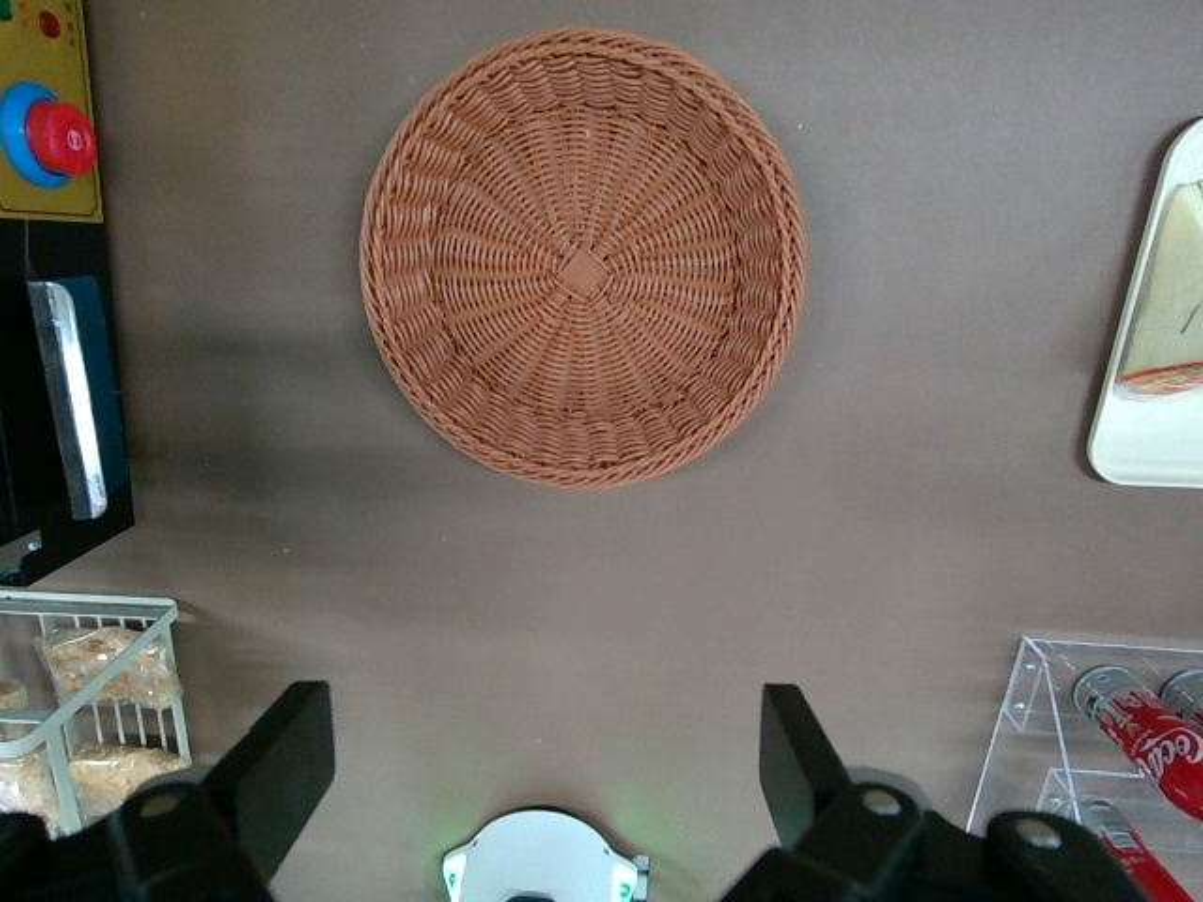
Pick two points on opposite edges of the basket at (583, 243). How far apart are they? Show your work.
True size ≈ 29.0 cm
Edge pixels: (361, 257), (803, 257)
Size in pixels = 803 - 361 = 442 px
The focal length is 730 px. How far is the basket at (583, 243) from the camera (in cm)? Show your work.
Distance = focal length · true size / size in pixels = 730 · 29.0 / 442 = 47.9 cm
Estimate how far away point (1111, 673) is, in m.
0.623
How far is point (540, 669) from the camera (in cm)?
64.3
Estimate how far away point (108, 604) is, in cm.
62.0
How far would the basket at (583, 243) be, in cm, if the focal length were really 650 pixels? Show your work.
Distance = focal length · true size / size in pixels = 650 · 29.0 / 442 = 42.6 cm
